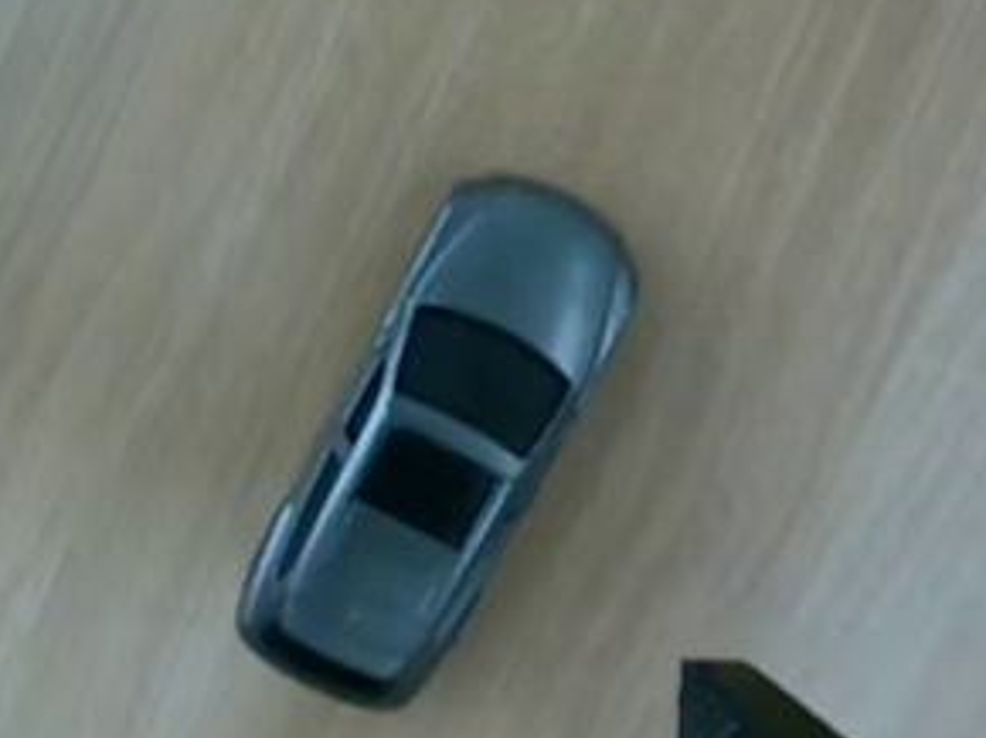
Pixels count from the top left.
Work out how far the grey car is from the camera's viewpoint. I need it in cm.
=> 15.6
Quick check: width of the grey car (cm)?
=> 2.5
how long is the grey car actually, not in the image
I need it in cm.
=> 6.7
